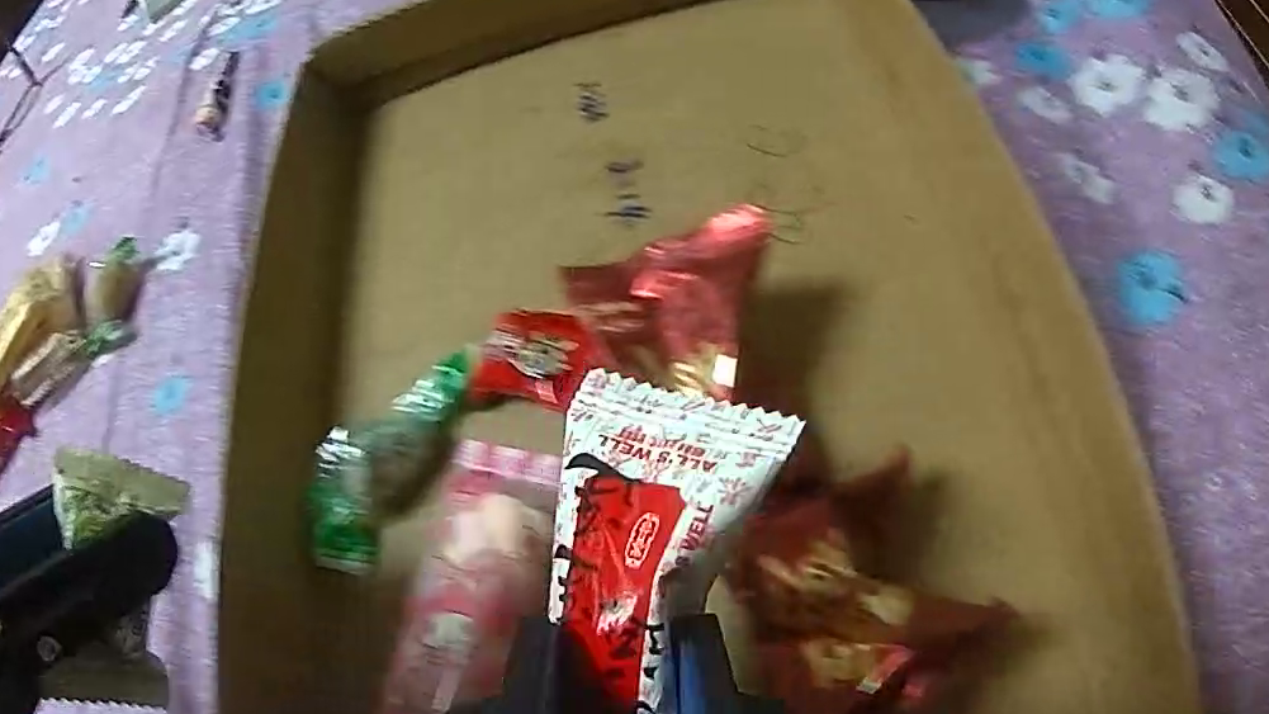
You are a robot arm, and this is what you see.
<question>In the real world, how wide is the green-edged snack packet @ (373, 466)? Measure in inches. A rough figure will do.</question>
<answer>1</answer>
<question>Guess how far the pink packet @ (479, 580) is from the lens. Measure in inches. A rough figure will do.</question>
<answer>7</answer>
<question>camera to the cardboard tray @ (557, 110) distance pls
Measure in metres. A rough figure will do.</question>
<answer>0.26</answer>
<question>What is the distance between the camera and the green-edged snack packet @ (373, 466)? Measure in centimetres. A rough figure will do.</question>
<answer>20</answer>
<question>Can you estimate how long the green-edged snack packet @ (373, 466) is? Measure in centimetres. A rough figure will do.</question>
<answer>7</answer>
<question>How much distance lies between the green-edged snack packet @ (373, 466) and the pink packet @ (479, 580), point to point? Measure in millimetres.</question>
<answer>49</answer>
